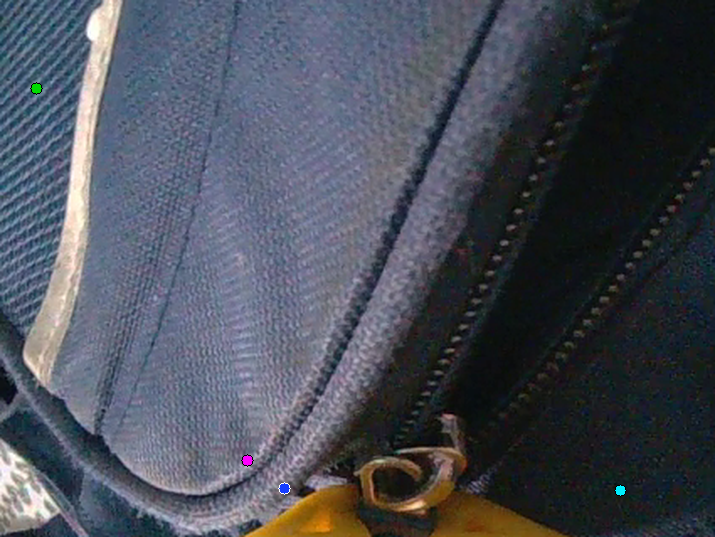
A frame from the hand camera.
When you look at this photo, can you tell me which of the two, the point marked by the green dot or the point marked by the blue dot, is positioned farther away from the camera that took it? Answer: the point marked by the green dot
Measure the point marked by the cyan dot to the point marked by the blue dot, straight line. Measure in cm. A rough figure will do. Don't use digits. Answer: five centimetres
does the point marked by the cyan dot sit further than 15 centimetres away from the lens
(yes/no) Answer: no
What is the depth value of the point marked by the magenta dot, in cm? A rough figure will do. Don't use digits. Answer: nine centimetres
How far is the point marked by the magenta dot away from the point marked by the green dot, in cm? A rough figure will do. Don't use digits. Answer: eight centimetres
